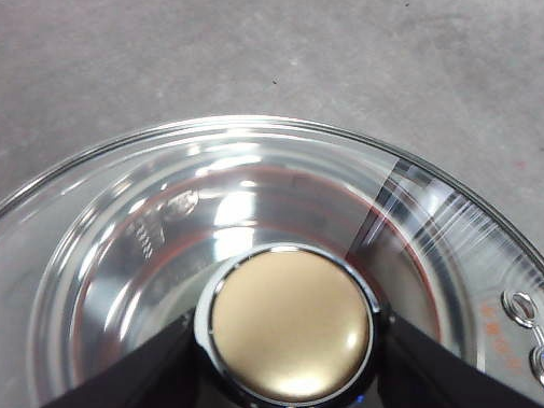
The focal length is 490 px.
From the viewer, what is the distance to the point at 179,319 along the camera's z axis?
0.120m

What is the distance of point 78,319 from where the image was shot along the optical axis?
17.3 centimetres

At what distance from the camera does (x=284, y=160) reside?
19.6 cm

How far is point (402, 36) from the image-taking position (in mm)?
607

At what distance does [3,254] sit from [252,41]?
46.9cm

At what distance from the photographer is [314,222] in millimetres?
197

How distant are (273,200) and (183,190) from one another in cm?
3.6

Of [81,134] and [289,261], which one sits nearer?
[289,261]

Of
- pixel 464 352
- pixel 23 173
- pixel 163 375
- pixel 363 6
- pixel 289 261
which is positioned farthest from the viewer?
pixel 363 6

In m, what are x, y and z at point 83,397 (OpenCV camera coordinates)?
(-0.032, 0.033, 0.084)

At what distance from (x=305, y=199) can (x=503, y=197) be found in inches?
14.25

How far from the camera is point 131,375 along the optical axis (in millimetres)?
92

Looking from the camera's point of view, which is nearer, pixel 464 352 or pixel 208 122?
pixel 464 352

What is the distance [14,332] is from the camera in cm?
16.8

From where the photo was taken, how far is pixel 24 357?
0.550 ft

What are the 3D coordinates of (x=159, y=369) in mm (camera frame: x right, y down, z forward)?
(-21, 32, 94)

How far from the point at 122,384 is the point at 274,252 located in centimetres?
4.4

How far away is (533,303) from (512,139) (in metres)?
0.405

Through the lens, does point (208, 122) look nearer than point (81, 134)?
Yes

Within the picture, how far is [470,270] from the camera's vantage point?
0.178m

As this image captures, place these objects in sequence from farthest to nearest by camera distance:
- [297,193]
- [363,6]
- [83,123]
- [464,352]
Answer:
[363,6], [83,123], [297,193], [464,352]

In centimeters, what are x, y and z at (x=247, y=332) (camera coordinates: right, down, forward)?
(-0.5, 2.7, 10.4)

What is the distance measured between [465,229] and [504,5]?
0.587 m
